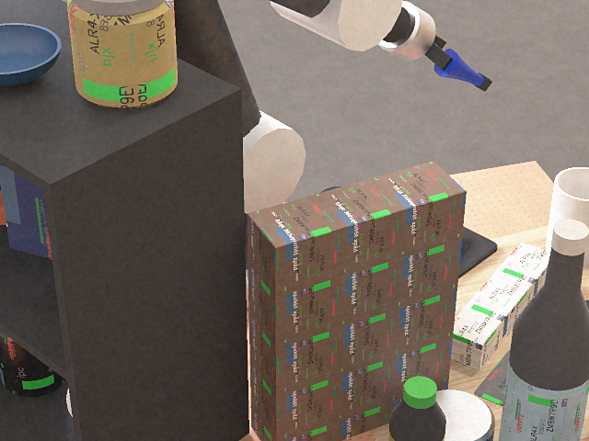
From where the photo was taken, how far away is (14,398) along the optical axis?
54.53 inches

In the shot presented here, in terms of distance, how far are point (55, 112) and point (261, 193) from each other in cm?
39.3

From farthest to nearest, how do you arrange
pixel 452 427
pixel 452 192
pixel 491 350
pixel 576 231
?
pixel 491 350 → pixel 452 427 → pixel 452 192 → pixel 576 231

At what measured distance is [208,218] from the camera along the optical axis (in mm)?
1164

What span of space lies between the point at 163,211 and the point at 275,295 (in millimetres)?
144

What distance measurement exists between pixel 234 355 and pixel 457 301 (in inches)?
13.92

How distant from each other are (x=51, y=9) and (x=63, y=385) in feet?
1.321

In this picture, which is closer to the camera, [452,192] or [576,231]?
[576,231]

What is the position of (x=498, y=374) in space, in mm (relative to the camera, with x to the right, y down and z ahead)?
(219, 166, 1430)

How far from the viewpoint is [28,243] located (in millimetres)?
1254

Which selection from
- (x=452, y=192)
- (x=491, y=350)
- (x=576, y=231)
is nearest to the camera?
(x=576, y=231)

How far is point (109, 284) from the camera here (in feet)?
3.622

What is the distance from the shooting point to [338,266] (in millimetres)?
1214

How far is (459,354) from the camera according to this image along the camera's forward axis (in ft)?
4.718

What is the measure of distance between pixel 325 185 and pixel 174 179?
1840 mm

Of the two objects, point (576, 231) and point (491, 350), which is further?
point (491, 350)

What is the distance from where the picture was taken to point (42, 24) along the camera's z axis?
4.006ft

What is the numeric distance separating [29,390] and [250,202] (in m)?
0.306

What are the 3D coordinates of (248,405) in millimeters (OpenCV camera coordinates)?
(-48, 194, 1392)

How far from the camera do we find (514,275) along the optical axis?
59.54 inches

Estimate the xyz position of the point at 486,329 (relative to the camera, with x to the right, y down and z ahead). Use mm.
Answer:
(207, 118, 1434)

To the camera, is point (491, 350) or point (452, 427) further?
point (491, 350)

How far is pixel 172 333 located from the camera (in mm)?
1195
